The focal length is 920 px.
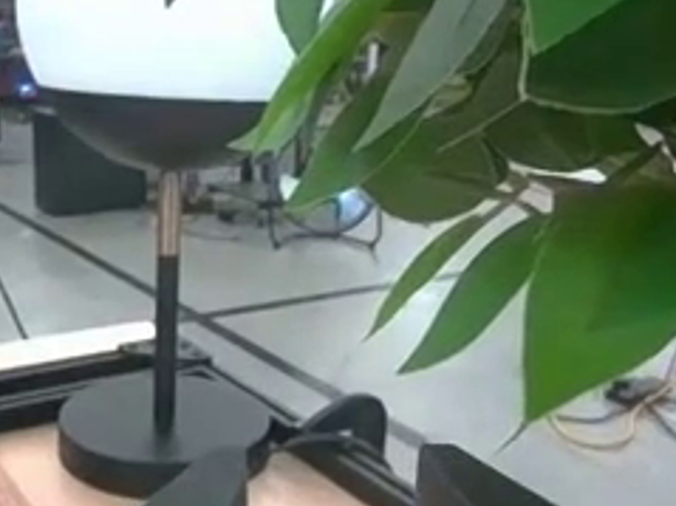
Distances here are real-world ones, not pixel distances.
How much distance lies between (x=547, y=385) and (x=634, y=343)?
0.010m

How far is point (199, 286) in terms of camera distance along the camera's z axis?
13.198ft

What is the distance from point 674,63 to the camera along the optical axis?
8.9cm

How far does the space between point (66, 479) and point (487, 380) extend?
2.767 m

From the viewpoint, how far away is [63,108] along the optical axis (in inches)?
21.60

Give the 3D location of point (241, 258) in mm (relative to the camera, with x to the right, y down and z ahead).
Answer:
(-482, 31, 4500)

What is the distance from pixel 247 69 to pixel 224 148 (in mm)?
59

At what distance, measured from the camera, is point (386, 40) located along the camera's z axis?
14.7cm

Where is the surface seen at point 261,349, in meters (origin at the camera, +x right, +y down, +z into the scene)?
(-0.290, 0.358, 3.384)

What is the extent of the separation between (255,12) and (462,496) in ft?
1.541

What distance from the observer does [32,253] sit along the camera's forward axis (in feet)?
13.776

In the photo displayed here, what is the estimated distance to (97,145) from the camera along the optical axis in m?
0.572

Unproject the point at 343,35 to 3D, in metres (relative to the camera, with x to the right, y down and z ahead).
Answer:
(0.000, -0.032, 0.140)

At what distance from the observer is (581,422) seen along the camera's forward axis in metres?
3.005

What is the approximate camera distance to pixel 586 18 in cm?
8.4

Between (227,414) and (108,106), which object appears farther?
(227,414)

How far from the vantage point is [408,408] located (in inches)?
117.90

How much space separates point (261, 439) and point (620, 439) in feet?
8.191
